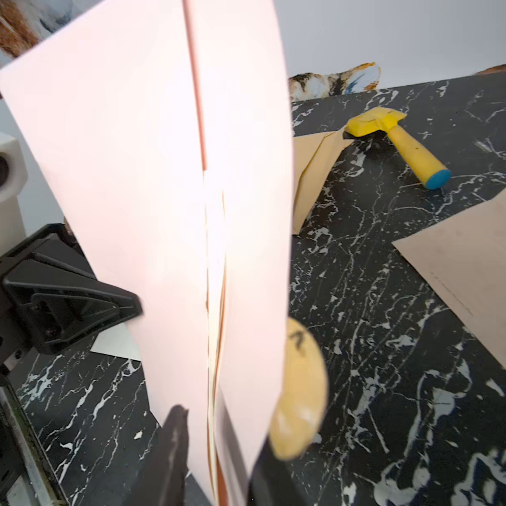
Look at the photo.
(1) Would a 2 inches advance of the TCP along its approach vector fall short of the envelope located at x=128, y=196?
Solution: yep
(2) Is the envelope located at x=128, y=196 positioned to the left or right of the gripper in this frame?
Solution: Going by the photo, left.
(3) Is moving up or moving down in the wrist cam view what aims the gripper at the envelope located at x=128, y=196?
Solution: Up.
